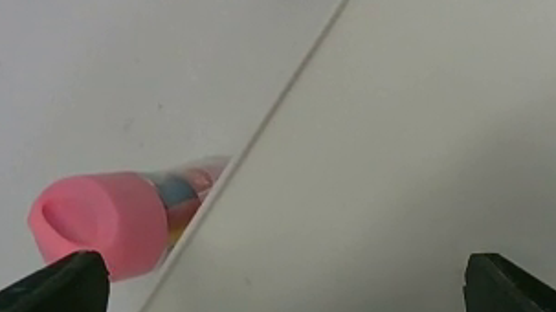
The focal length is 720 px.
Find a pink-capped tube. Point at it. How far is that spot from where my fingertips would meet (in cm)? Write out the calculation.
Where the fingertips would meet: at (283, 268), depth ≈ 14.9 cm
Pink-capped tube: at (96, 221), depth ≈ 25.1 cm
Forward = object depth - fingertip depth = 25.1 - 14.9 = 10.2 cm
Right of the fingertips ≈ -6.9 cm
Down from the fingertips ≈ -0.5 cm
Total distance = √(forward² + right² + down²) = √(10.2² + (-6.9)² + (-0.5)²) = 12.3 cm
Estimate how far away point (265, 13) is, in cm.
35.3
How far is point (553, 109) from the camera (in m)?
0.142
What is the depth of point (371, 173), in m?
0.160
